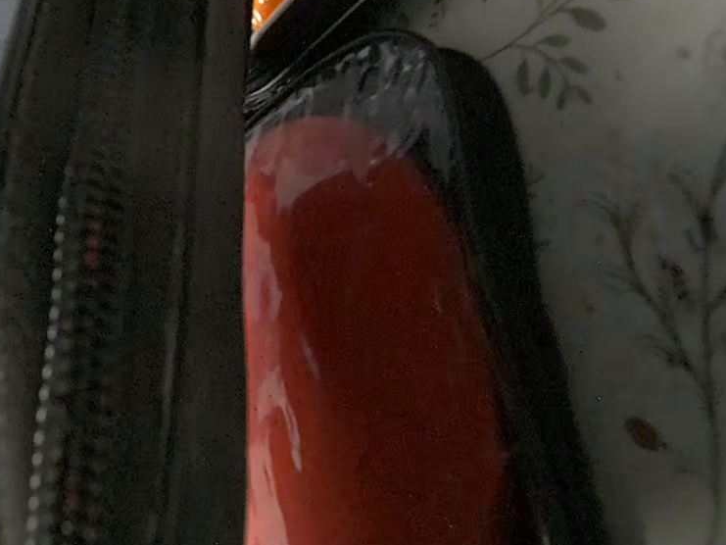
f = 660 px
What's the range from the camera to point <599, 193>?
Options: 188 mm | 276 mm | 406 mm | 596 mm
188 mm

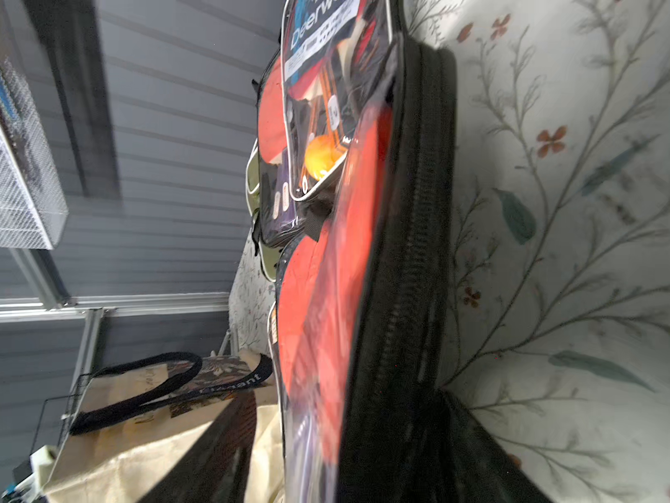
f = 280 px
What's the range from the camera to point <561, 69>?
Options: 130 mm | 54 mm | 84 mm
130 mm

